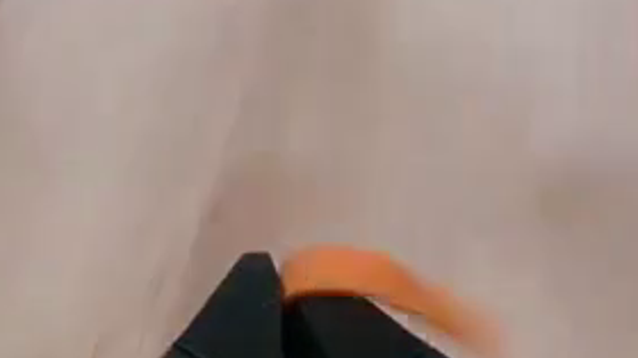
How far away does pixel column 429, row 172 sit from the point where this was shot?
It's about 23.0 cm away.
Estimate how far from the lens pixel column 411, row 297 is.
Its depth is about 20.6 cm.
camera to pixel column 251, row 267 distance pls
10.0 cm or so.
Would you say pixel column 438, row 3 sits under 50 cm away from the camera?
yep
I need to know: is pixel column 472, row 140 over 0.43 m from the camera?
nope
